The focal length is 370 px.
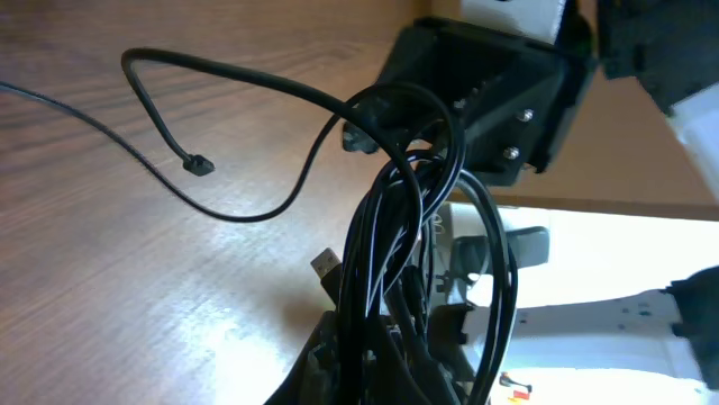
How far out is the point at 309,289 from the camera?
41.3cm

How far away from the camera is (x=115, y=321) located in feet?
0.748

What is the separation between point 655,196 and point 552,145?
741 millimetres

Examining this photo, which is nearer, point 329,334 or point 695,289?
point 329,334

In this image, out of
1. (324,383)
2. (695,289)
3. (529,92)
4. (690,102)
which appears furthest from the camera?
(695,289)

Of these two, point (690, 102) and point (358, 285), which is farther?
point (690, 102)

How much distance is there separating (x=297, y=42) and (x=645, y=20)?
11.58 inches

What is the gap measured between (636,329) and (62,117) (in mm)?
459

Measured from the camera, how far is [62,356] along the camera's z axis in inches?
8.02

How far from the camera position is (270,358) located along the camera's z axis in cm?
35.9

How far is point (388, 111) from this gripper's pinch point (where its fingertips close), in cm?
11.5

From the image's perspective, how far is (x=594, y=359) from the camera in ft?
1.138

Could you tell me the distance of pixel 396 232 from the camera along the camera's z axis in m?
0.107

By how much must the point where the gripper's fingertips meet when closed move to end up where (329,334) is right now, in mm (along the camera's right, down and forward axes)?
(-6, -5, -17)

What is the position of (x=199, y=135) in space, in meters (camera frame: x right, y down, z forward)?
(-0.123, -0.051, 0.278)

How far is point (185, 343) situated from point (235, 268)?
0.226ft

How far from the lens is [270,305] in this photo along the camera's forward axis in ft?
1.168

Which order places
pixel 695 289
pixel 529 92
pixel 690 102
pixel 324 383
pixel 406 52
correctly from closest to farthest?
pixel 324 383 < pixel 529 92 < pixel 406 52 < pixel 690 102 < pixel 695 289

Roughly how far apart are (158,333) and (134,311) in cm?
2.7

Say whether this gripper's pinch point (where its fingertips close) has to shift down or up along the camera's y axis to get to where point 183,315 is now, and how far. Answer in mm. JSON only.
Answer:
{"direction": "down", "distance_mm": 50}

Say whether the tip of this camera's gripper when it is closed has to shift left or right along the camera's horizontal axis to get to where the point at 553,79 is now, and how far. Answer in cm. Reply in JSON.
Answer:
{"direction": "right", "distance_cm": 8.8}

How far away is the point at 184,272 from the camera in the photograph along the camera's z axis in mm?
271

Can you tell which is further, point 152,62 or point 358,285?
point 152,62

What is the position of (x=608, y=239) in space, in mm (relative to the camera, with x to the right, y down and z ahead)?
(1672, 243, 2443)

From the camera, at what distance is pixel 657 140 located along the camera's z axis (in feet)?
2.287

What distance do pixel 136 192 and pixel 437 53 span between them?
0.206 metres

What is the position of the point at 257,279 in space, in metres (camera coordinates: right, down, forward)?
(-0.096, 0.071, 0.339)
